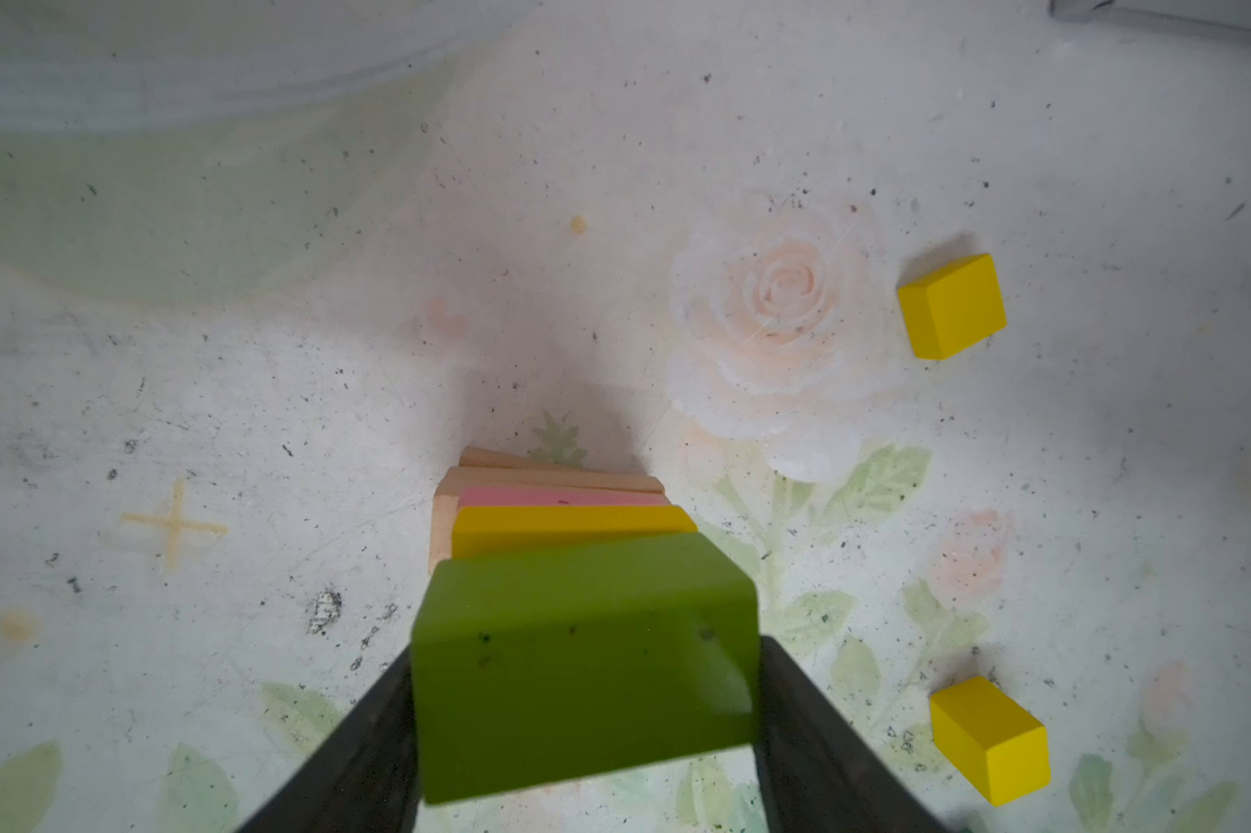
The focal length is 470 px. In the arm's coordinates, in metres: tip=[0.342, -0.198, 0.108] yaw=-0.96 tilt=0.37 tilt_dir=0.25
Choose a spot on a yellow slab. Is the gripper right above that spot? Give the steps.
Yellow slab: at (488, 531)
Spot straight below the gripper: (590, 672)
Offset right in the picture ≈ -0.021 m
Offset up in the picture ≈ 0.021 m
Picture right, in the arm's axes = (cos(yaw), sin(yaw)) = (cos(-0.96), sin(-0.96)) = (0.574, -0.819)
Picture up, in the arm's axes = (-sin(yaw), cos(yaw)) = (0.819, 0.574)
Move = offset right * picture right + offset up * picture up = -0.021 * (0.574, -0.819) + 0.021 * (0.819, 0.574) = (0.005, 0.029) m
Target = tip + move = (0.342, -0.198) + (0.005, 0.029) = (0.347, -0.169) m
Distance to move = sqrt(0.005^2 + 0.029^2) = 0.029 m
Lined up (within 0.02 m)? 0.029 >= 0.02, so no
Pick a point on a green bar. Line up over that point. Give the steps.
Green bar: at (585, 655)
Spot straight below the gripper: (590, 672)
Offset right in the picture ≈ -0.002 m
Offset up in the picture ≈ 0.010 m
Picture right, in the arm's axes = (cos(yaw), sin(yaw)) = (cos(-0.96), sin(-0.96)) = (0.574, -0.819)
Picture up, in the arm's axes = (-sin(yaw), cos(yaw)) = (0.819, 0.574)
Move = offset right * picture right + offset up * picture up = -0.002 * (0.574, -0.819) + 0.010 * (0.819, 0.574) = (0.007, 0.007) m
Target = tip + move = (0.342, -0.198) + (0.007, 0.007) = (0.349, -0.191) m
Distance to move = sqrt(0.007^2 + 0.007^2) = 0.010 m
Lined up before the move (within 0.02 m)? 0.010 < 0.02, so yes
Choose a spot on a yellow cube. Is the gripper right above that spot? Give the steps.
Yellow cube: at (989, 736)
Spot straight below the gripper: (590, 672)
Offset right in the picture ≈ 0.189 m
Offset up in the picture ≈ -0.100 m
Picture right, in the arm's axes = (cos(yaw), sin(yaw)) = (cos(-0.96), sin(-0.96)) = (0.574, -0.819)
Picture up, in the arm's axes = (-sin(yaw), cos(yaw)) = (0.819, 0.574)
Move = offset right * picture right + offset up * picture up = 0.189 * (0.574, -0.819) + (-0.100) * (0.819, 0.574) = (0.027, -0.212) m
Target = tip + move = (0.342, -0.198) + (0.027, -0.212) = (0.369, -0.410) m
Distance to move = sqrt(0.027^2 + (-0.212)^2) = 0.214 m
Lined up (within 0.02 m)? 0.214 >= 0.02, so no
